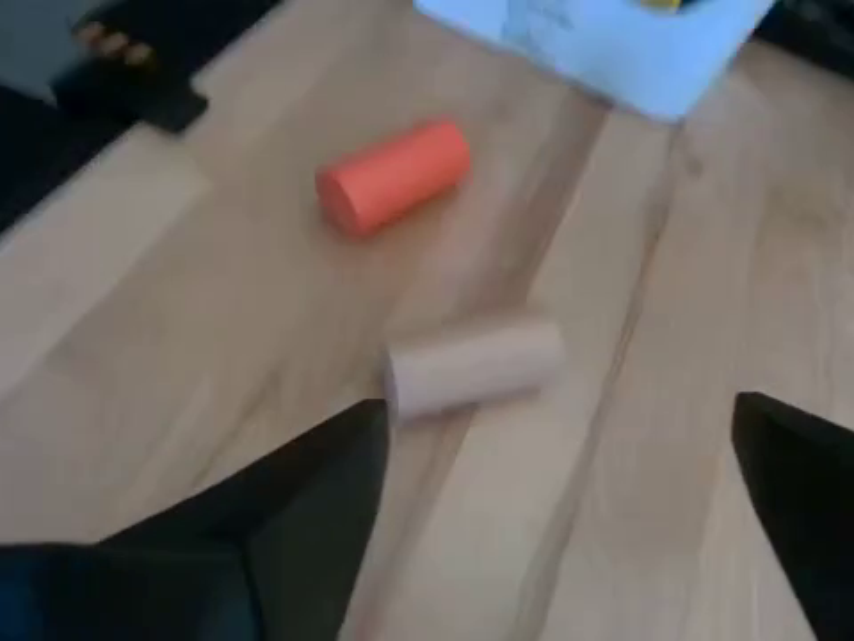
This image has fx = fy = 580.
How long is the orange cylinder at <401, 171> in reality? Approximately 6.6 cm.
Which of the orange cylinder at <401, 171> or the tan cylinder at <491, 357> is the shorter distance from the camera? It looks like the tan cylinder is nearer.
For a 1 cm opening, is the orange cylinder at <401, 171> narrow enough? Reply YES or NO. NO
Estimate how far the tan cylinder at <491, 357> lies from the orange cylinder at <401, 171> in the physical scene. approx 8.7 cm
